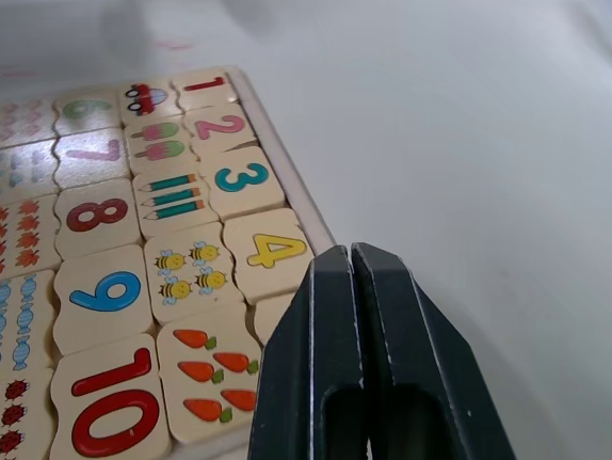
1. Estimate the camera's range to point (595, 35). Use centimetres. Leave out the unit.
27.3
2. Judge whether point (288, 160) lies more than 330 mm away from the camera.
no
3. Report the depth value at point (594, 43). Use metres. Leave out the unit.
0.268
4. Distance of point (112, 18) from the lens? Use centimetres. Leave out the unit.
27.6
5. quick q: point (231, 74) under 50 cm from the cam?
yes
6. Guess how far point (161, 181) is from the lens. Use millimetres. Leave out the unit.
169
